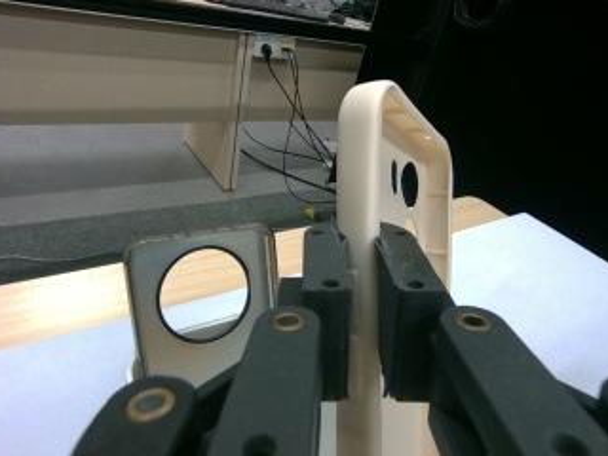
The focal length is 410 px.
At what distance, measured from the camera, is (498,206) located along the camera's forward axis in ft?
4.132

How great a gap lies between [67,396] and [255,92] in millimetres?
1496

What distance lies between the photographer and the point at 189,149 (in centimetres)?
212.5

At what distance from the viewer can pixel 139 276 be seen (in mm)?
200

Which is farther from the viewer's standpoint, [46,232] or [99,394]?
[46,232]

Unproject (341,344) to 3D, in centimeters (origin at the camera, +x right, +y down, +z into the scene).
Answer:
(0.7, 2.3, 8.0)

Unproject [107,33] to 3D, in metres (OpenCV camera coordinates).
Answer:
(-0.612, -0.608, 1.305)

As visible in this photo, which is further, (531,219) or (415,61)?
(415,61)

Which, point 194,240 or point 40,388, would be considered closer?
point 194,240

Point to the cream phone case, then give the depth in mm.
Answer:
[361, 189], 109 mm

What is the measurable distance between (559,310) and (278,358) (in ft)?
1.654

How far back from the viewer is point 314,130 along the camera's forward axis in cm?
188.3

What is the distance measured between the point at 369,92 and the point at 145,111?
5.092ft

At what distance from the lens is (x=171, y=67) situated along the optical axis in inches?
57.02

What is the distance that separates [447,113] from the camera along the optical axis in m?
1.346

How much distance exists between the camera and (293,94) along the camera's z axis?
1.690 m

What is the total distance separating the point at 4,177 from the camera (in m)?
1.667

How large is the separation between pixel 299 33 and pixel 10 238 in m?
1.159
